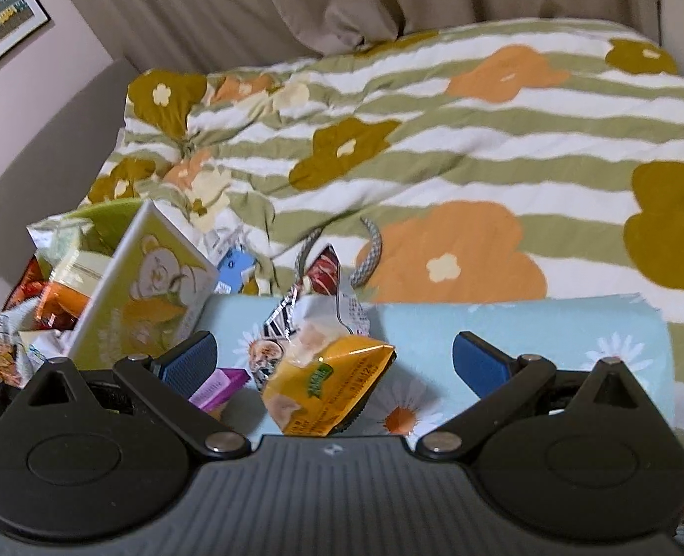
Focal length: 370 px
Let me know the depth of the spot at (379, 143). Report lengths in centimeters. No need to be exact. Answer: Close to 68 cm.
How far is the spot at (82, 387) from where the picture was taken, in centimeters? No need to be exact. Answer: I'd estimate 7 cm.
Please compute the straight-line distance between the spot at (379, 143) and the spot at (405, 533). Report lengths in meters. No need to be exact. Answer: approx 0.71 m
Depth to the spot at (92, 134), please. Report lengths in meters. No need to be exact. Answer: I'd say 1.13 m.
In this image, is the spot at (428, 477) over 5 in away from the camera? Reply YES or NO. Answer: NO
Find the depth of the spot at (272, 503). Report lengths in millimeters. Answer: The depth is 46 mm.
